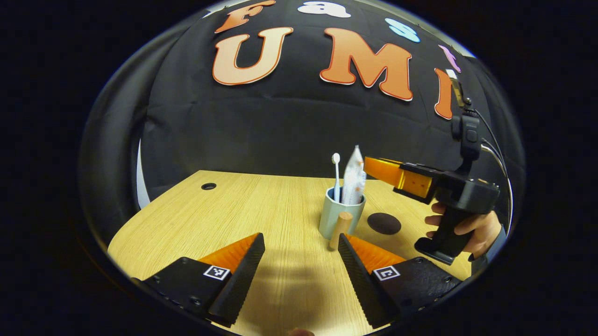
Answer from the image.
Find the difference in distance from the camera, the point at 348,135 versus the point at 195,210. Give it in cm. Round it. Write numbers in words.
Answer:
eighteen centimetres
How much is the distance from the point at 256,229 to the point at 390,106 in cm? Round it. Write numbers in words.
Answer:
sixty-four centimetres
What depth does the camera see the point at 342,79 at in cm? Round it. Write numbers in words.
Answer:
forty-one centimetres
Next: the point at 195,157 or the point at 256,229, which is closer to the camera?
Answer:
the point at 256,229
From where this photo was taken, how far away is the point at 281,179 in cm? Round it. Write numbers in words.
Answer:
fifty-eight centimetres
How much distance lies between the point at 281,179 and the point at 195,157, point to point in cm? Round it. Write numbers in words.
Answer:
forty-two centimetres
